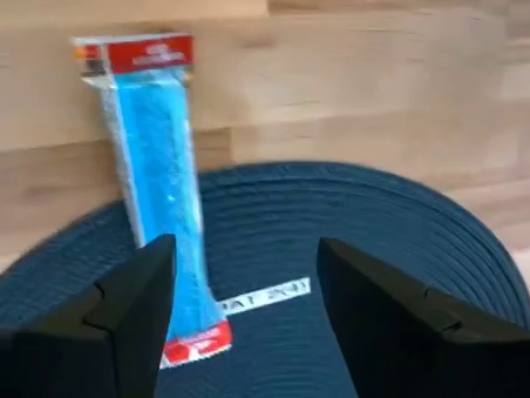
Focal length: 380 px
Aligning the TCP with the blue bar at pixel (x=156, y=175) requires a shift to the left.
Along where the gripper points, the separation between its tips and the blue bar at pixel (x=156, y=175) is 3.8 centimetres.
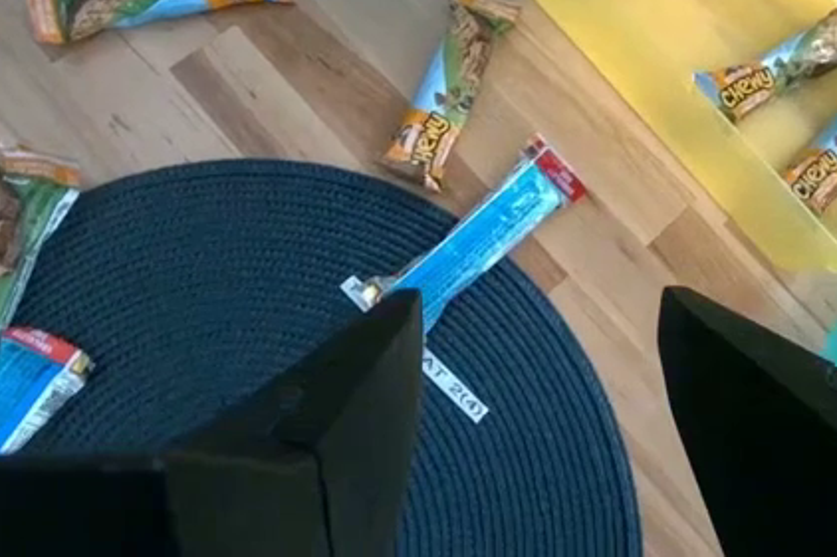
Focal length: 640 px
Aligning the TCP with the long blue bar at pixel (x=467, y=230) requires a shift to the left.
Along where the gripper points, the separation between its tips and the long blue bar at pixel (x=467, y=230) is 19.9 centimetres.
